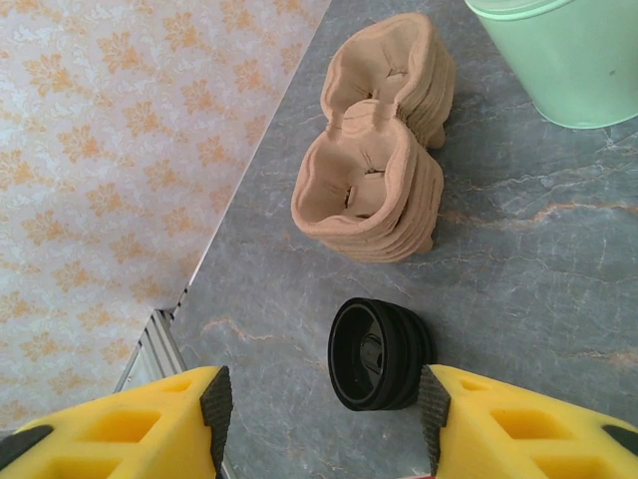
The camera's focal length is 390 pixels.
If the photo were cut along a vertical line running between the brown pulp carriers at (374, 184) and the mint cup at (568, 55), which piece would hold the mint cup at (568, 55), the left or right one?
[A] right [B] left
A
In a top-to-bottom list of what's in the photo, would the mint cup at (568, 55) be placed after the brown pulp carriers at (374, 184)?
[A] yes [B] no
B
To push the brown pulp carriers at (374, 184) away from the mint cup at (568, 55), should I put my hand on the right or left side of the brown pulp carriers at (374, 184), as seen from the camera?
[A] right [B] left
A
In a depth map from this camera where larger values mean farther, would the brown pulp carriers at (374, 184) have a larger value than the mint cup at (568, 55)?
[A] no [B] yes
B
